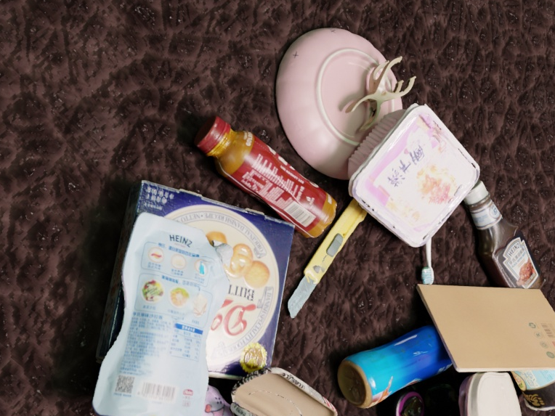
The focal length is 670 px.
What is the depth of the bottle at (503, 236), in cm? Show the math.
Edges: (479, 180), (527, 288)
True size ≈ 17.4 cm
Apparent size = √((527 - 479)² + (288 - 180)²) = 118 px
Distance = focal length × true size / apparent size = 670 × 17.4 / 118 = 98.8 cm
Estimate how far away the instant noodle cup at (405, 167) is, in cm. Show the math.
Edges: (450, 130), (371, 216)
True size ≈ 14.5 cm
Apparent size = √((450 - 371)² + (216 - 130)²) = 117 px
Distance = focal length × true size / apparent size = 670 × 14.5 / 117 = 83.0 cm
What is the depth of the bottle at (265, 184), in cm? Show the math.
Edges: (202, 126), (329, 225)
True size ≈ 18.0 cm
Apparent size = √((329 - 202)² + (225 - 126)²) = 161 px
Distance = focal length × true size / apparent size = 670 × 18.0 / 161 = 74.9 cm
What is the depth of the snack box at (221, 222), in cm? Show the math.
Edges: (245, 208), (210, 376)
True size ≈ 18.0 cm
Apparent size = √((245 - 210)² + (376 - 208)²) = 172 px
Distance = focal length × true size / apparent size = 670 × 18.0 / 172 = 70.1 cm
